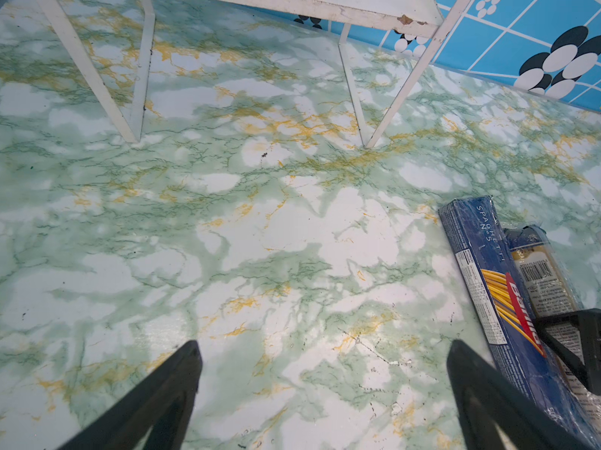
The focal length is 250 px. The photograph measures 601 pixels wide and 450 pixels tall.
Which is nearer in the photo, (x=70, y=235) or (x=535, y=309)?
(x=70, y=235)

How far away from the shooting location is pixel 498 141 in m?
0.405

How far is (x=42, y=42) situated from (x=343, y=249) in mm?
416

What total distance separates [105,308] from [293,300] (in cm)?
16.1

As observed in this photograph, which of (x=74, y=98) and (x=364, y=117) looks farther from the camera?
(x=364, y=117)

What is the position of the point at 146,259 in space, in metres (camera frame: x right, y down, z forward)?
(-0.142, 0.029, 0.252)

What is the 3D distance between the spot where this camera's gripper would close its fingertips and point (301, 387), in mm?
168

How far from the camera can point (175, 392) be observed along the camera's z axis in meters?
0.084

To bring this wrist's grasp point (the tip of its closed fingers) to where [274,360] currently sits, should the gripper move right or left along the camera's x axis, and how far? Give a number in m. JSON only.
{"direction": "left", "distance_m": 0.030}

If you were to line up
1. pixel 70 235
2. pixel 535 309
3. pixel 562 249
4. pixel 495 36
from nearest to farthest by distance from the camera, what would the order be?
pixel 70 235 → pixel 535 309 → pixel 562 249 → pixel 495 36

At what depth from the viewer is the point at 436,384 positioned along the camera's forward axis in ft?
0.842

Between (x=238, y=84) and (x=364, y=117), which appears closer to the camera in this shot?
(x=238, y=84)

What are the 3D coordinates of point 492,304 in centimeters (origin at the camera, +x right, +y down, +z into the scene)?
(21.6, 8.3, 26.9)

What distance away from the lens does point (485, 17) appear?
405 mm

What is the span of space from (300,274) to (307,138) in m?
0.170

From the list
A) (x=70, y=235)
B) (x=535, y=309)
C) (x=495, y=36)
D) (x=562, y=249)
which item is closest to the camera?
(x=70, y=235)

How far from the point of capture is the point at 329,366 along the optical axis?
0.808 ft

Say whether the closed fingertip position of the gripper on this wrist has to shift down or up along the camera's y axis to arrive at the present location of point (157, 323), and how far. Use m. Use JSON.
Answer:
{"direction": "down", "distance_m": 0.034}

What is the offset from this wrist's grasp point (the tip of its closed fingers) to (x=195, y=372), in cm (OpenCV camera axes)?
(-4.6, 0.5, 0.3)

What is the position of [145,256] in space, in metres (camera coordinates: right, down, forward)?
(-0.144, 0.027, 0.253)

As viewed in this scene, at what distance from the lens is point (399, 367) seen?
25.6 centimetres

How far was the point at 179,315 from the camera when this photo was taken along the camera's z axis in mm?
241

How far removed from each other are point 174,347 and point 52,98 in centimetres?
28.2

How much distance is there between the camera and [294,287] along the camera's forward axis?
266 mm

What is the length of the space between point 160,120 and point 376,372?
0.350 meters

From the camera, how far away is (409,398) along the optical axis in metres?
0.248

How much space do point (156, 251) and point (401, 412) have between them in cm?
27.4
